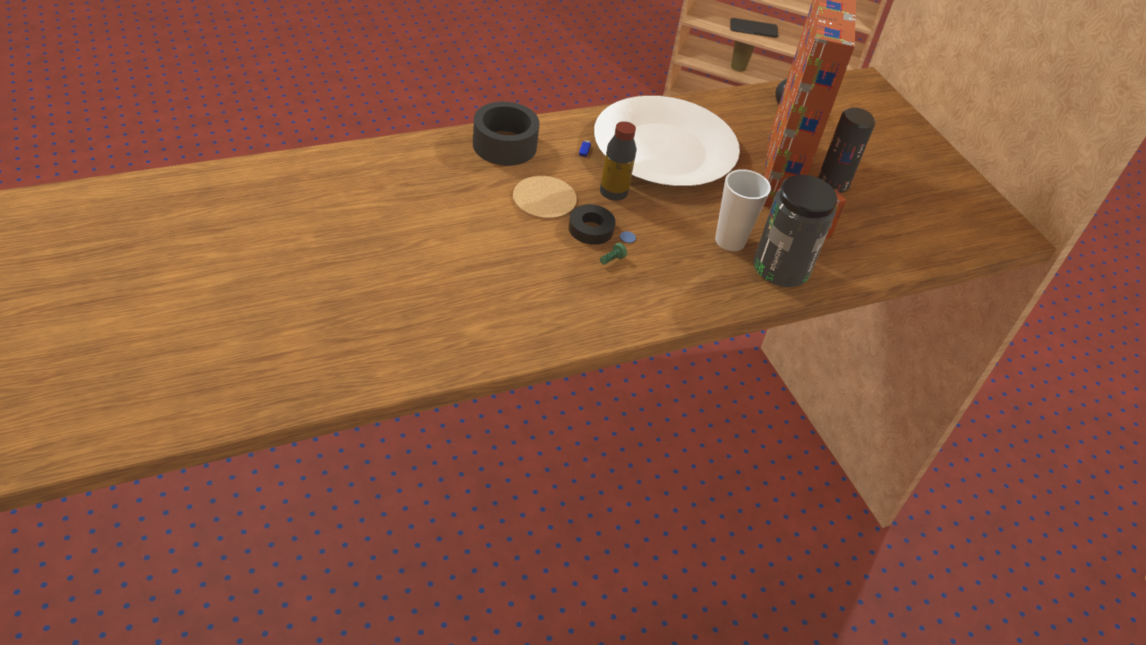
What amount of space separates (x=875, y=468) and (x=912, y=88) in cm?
81.8

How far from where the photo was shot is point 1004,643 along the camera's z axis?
2002 millimetres

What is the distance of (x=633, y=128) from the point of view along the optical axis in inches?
57.09

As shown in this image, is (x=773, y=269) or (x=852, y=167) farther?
(x=852, y=167)

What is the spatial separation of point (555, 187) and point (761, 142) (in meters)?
0.39

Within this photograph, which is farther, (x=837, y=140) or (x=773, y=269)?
(x=837, y=140)

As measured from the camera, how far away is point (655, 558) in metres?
2.04

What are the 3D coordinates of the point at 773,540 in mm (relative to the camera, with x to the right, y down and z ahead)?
(427, 464, 2104)

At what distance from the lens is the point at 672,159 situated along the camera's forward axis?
1603 millimetres

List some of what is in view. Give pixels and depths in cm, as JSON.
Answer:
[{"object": "jar", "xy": [795, 230], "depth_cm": 135.1}, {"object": "coaster", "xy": [544, 197], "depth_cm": 150.2}]

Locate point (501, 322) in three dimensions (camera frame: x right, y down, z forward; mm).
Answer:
(-95, -1, 1322)

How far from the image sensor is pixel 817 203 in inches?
52.60

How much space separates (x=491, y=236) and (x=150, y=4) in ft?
7.74

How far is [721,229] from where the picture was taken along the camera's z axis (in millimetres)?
1457

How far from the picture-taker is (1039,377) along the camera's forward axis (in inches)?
99.53

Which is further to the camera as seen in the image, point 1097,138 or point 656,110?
point 656,110

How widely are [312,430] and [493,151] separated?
55.8 cm

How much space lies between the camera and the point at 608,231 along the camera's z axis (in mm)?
1443
